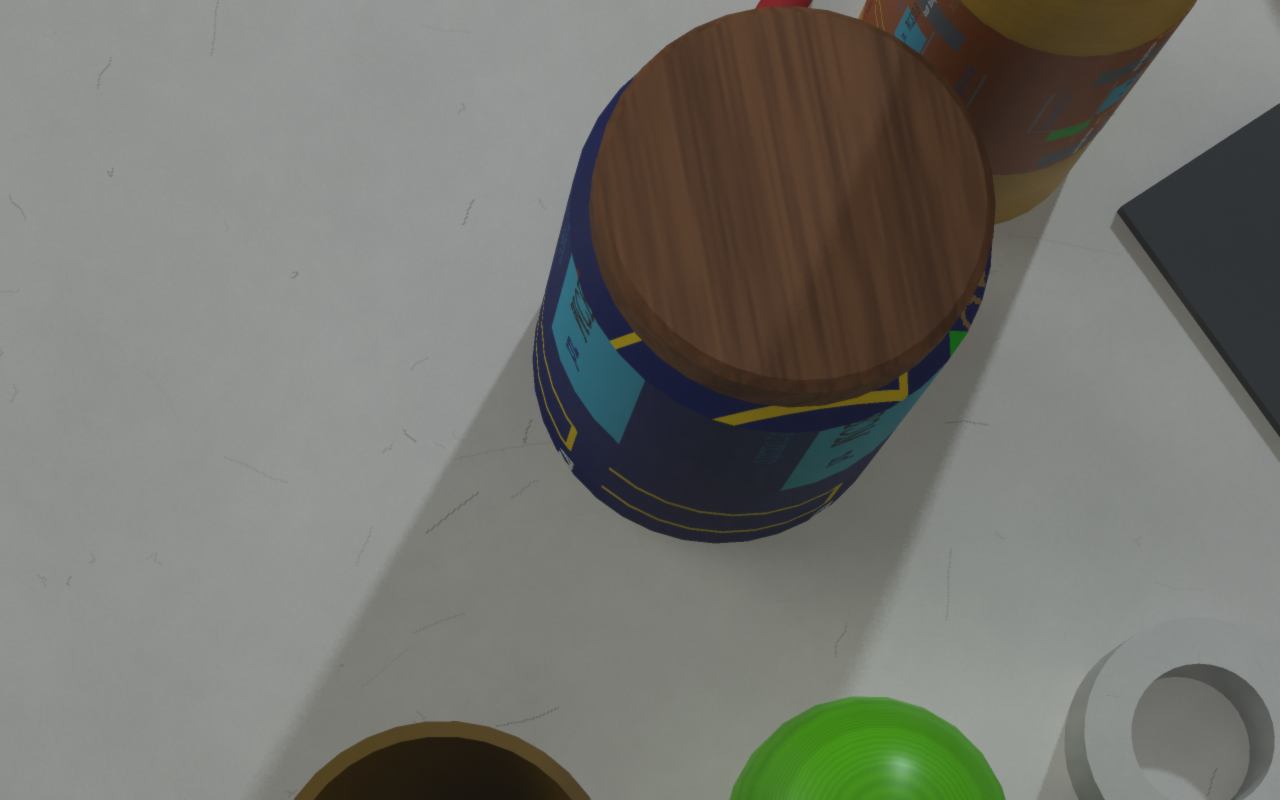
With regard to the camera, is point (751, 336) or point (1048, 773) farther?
point (1048, 773)

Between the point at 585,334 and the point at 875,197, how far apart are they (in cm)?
6.5

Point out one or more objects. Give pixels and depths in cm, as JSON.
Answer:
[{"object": "jar", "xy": [759, 271], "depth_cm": 57.6}]

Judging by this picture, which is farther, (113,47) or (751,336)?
(113,47)

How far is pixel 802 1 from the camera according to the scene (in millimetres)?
723

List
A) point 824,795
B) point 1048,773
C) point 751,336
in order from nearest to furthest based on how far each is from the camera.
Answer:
point 751,336 < point 824,795 < point 1048,773

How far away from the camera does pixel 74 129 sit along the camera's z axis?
2.320 feet

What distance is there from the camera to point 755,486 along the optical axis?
25.02 inches

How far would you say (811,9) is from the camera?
591 mm

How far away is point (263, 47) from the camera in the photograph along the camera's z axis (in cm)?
71.6

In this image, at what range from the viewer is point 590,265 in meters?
0.591

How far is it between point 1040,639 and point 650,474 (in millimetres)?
110

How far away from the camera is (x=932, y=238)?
0.581m

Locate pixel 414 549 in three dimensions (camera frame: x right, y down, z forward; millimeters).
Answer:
(-50, 33, 692)

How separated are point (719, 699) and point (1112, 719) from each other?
0.086 m

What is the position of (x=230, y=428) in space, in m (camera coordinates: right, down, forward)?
(-0.091, 0.006, 0.694)

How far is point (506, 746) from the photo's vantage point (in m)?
0.597

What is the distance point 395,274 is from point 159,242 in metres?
0.053
